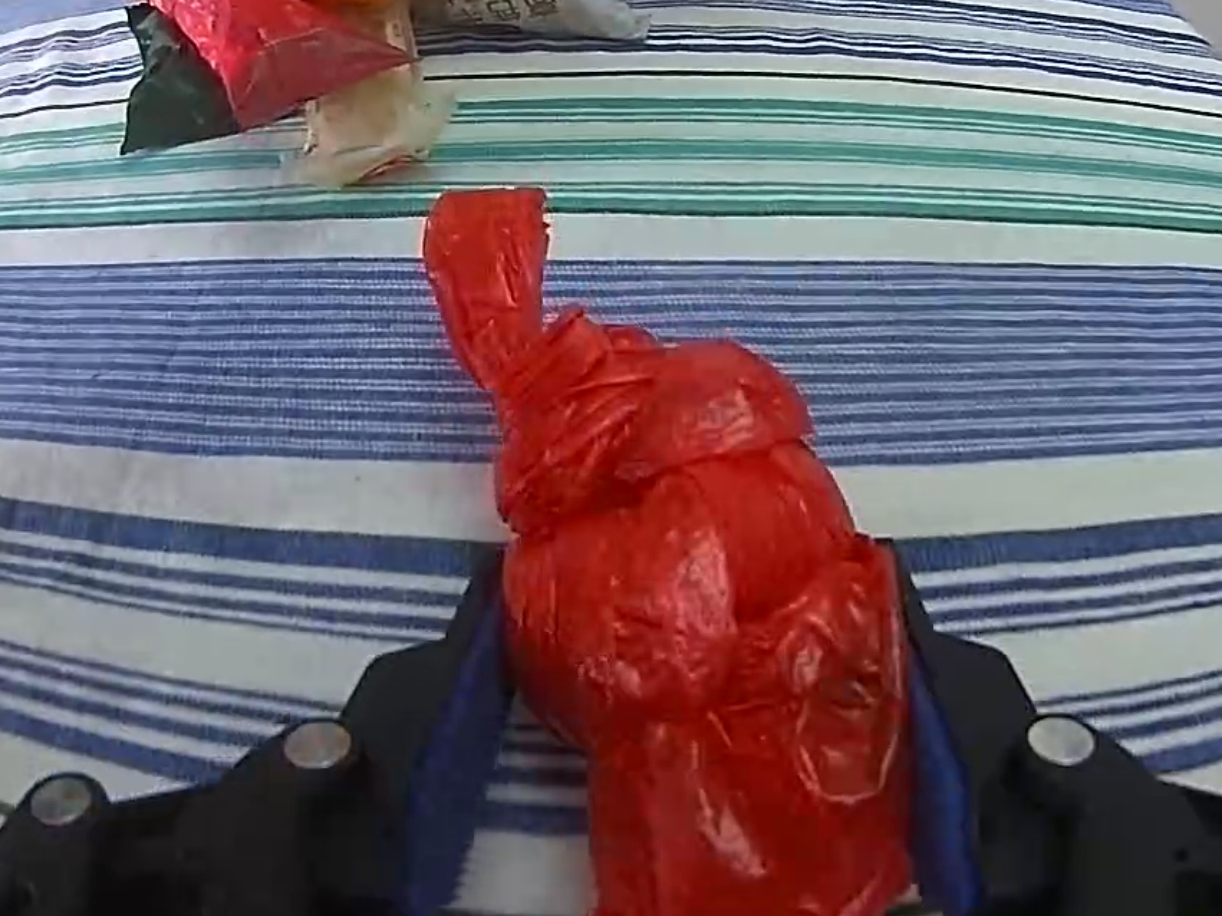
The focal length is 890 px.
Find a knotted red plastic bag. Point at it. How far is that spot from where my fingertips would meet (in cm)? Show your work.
Where the fingertips would meet: pixel (678, 610), depth ~ 12.9 cm
Knotted red plastic bag: pixel (711, 636), depth ~ 8.9 cm
Forward = object depth - fingertip depth = 8.9 - 12.9 = -4.0 cm
Right of the fingertips ~ 0.3 cm
Down from the fingertips ~ -0.8 cm
Straight-line distance = sqrt(forward**2 + right**2 + down**2) = sqrt((-4.0)**2 + 0.3**2 + (-0.8)**2) = 4.1 cm
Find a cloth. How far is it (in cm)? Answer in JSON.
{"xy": [969, 220], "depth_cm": 19.7}
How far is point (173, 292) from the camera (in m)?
0.17
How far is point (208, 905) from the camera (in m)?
0.05
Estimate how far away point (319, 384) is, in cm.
15.9
